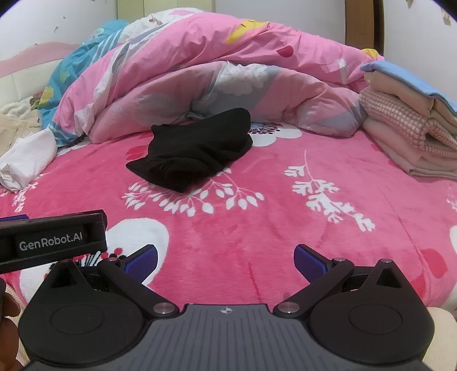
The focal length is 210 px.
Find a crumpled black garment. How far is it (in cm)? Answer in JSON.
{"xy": [194, 151], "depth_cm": 29.7}
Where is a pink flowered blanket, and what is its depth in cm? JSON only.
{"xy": [271, 216], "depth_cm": 24.4}
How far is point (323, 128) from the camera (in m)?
0.470
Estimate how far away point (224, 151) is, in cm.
34.1
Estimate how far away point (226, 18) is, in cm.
44.4
